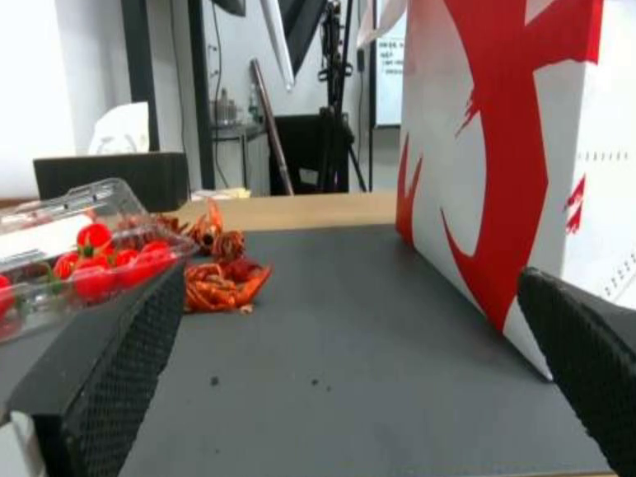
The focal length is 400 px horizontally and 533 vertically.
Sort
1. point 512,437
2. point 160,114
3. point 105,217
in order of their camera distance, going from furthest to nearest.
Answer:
1. point 160,114
2. point 105,217
3. point 512,437

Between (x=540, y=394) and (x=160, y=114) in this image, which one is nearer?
(x=540, y=394)

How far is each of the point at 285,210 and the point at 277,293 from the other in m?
0.323

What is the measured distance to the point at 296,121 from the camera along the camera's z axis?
8.819 ft

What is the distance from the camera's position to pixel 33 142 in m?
0.725

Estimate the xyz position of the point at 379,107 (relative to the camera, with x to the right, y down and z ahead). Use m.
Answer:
(0.377, -0.606, 2.491)

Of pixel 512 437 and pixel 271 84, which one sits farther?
pixel 271 84

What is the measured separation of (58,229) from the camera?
44.0cm

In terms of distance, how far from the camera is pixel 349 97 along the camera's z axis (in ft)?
8.502

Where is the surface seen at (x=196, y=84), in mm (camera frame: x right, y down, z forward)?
(-407, -386, 1340)

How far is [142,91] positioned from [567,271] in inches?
35.21

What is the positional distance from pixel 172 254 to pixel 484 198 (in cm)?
29.2

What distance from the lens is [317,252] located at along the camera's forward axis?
0.459 m

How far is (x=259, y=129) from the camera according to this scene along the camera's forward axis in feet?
7.392

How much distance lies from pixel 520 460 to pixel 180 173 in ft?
2.228

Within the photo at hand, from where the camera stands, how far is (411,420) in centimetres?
20.7

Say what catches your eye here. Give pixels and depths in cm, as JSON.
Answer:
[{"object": "red-patterned wall", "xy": [513, 126], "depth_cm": 24.6}]

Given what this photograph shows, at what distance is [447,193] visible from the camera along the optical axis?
333 mm
